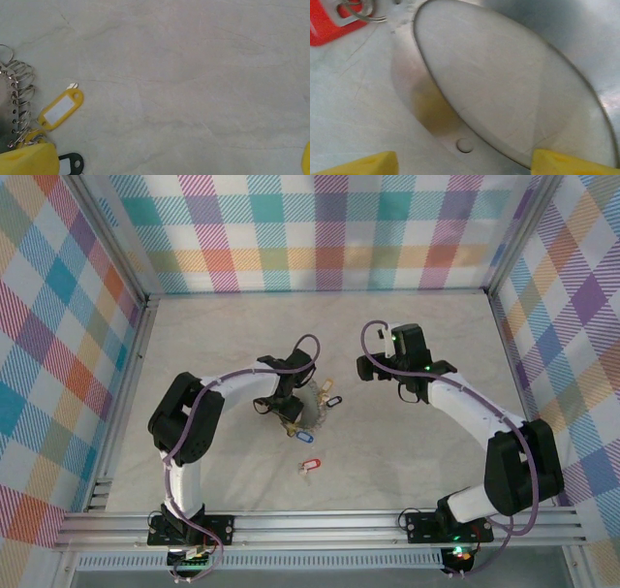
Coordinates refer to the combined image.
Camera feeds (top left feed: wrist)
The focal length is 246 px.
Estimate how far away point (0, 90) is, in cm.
25.7
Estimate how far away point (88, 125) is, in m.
0.24
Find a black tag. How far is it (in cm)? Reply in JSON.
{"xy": [71, 165], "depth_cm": 22.5}
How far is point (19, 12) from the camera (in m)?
0.29
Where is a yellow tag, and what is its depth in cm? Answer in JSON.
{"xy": [60, 109], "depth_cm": 24.4}
